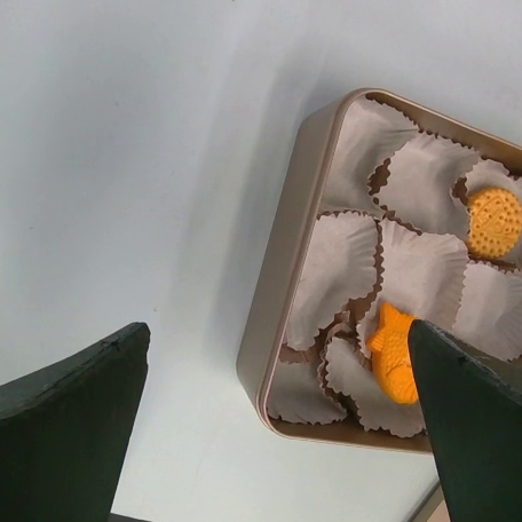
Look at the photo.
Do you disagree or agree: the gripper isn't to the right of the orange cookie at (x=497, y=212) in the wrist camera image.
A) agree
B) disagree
A)
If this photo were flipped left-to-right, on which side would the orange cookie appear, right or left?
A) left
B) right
A)
